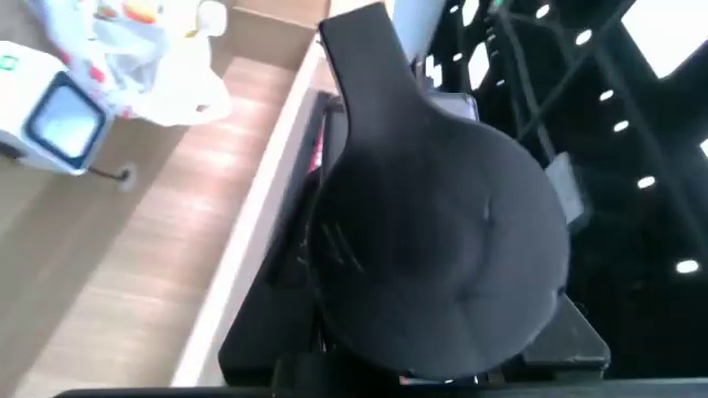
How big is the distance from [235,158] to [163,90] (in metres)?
0.234

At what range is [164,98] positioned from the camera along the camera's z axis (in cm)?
60.7

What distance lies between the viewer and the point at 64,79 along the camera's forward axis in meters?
0.376

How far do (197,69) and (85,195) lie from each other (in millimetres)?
270

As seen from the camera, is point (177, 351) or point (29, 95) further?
point (177, 351)

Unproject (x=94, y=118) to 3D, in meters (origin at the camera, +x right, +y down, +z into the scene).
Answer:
(-0.306, -0.093, 0.426)

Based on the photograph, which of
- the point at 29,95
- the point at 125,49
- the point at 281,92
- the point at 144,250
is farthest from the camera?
the point at 281,92

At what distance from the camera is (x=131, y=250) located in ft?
2.076

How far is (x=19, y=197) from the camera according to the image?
420 mm

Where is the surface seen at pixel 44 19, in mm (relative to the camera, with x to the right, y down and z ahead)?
(-330, -192, 386)

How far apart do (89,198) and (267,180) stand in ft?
0.876

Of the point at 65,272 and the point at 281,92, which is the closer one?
the point at 65,272

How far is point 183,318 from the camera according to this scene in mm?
583

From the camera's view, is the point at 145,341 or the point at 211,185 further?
the point at 211,185

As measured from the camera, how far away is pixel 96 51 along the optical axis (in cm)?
40.9

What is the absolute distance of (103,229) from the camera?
600 mm

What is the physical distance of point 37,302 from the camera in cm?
48.7

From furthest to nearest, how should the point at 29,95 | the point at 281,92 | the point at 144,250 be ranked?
the point at 281,92 → the point at 144,250 → the point at 29,95

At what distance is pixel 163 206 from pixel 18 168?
297mm

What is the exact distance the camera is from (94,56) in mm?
409

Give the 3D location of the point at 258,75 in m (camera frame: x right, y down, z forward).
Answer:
(-0.261, -0.340, 1.006)

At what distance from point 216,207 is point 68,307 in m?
0.284

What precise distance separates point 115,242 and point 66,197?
0.536ft
